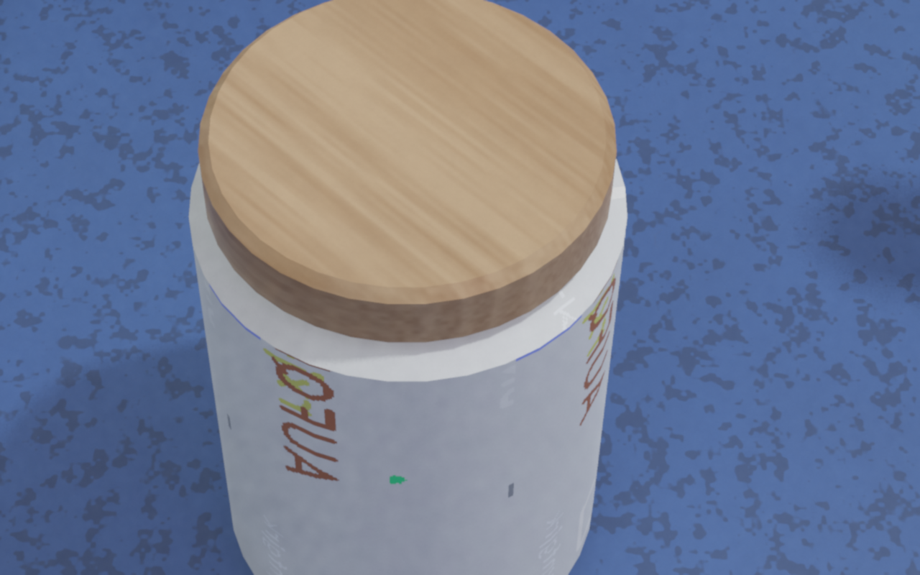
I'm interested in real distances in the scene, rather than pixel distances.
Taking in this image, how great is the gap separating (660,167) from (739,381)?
6.8 centimetres

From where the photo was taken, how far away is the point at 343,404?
14.58 inches

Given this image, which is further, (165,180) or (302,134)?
(165,180)

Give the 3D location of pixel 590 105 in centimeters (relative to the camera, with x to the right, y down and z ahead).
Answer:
(2.3, -3.3, 37.5)

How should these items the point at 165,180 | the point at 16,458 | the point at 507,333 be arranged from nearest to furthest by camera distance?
the point at 507,333 < the point at 16,458 < the point at 165,180

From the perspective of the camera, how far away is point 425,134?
370 mm

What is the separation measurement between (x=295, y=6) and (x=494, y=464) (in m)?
0.213

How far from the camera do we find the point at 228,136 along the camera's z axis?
36.9 cm

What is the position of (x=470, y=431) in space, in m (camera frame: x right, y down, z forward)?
(0.002, 0.026, 0.378)

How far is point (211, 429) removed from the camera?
48.2 centimetres

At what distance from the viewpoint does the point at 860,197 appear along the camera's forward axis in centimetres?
52.7

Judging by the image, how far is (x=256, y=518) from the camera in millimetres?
427

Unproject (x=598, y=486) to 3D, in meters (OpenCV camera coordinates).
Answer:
(0.031, 0.045, 0.474)

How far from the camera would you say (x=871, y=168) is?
533mm

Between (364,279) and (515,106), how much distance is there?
0.047 metres

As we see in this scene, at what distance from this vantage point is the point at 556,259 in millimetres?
357

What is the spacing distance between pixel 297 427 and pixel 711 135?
0.635ft

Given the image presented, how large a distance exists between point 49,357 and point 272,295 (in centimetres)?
14.9

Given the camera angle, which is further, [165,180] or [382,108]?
[165,180]

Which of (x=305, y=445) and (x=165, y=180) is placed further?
(x=165, y=180)

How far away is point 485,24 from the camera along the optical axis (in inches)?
15.23

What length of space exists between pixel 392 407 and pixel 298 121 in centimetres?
5.4

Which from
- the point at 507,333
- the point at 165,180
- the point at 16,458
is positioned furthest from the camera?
the point at 165,180
